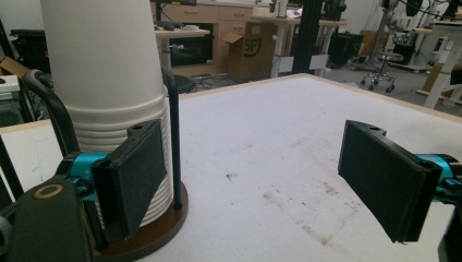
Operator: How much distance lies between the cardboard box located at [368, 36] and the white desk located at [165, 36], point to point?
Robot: My estimate is 430.9cm.
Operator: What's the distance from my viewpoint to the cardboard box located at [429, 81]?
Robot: Looks like 274.3cm.
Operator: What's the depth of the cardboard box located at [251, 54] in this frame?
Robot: About 264.2cm from the camera.
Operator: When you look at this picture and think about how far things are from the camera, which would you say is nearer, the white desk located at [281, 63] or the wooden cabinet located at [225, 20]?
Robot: The white desk, I think.
